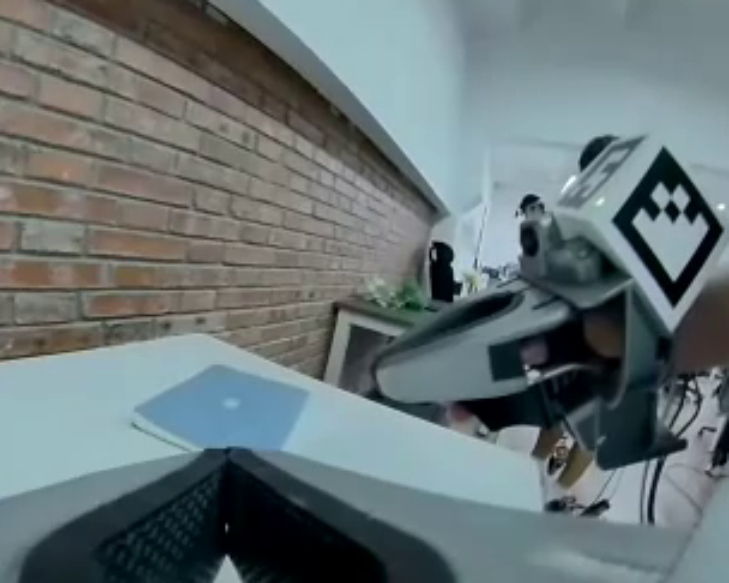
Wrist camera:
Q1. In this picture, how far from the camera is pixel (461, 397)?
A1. It's roughly 193mm from the lens.

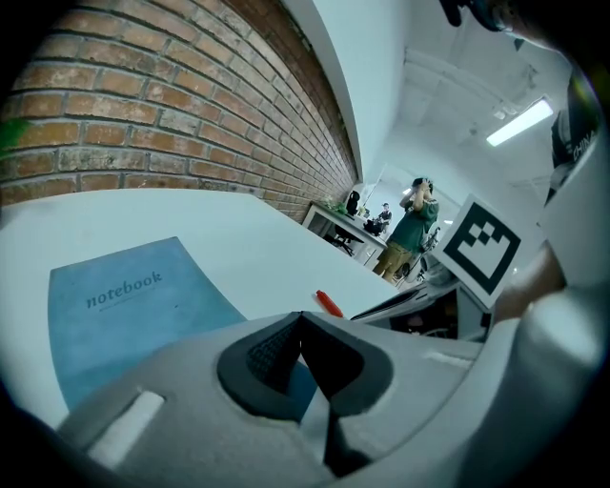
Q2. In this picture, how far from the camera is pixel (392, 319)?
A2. It's roughly 112mm from the lens.

